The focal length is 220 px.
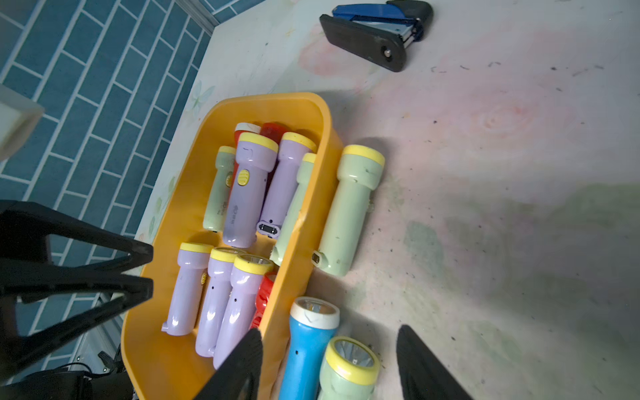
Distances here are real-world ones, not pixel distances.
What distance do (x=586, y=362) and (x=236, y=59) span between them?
0.651 meters

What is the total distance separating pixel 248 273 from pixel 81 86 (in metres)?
0.575

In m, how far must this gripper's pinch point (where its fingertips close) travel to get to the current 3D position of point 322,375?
0.118

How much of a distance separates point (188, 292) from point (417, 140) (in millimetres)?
347

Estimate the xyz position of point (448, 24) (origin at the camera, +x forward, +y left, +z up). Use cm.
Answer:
(25.5, -14.3, 19.4)

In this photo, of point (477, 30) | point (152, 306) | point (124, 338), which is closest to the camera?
point (477, 30)

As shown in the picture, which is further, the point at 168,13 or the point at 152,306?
the point at 168,13

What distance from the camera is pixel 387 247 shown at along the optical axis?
0.225 meters

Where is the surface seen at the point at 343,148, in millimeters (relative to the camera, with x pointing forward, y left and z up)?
(234, -22, 57)

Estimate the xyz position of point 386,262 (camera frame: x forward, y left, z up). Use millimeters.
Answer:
(222, -63, -51)

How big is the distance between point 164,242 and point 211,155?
0.139m

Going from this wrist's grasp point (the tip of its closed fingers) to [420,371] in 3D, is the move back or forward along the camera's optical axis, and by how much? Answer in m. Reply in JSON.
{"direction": "back", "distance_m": 0.025}

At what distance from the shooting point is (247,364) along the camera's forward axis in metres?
0.077

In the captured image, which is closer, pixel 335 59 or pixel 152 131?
pixel 335 59

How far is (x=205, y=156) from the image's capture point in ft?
1.148

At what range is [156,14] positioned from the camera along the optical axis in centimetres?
55.7

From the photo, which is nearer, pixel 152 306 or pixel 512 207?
pixel 512 207

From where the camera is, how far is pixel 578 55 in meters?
0.187

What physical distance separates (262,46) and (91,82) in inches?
15.13

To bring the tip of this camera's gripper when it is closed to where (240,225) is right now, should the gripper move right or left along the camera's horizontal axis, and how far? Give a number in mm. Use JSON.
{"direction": "left", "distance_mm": 93}

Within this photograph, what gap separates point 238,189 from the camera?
0.832ft

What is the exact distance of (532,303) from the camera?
0.162 m

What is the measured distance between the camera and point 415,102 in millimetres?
250

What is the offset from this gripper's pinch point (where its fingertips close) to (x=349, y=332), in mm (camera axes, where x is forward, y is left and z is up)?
(126, -26, -64)

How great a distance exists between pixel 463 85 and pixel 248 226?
0.873ft

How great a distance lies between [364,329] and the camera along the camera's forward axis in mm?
216

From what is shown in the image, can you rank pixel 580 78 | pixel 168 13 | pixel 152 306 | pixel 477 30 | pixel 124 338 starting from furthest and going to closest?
pixel 168 13 → pixel 152 306 → pixel 124 338 → pixel 477 30 → pixel 580 78
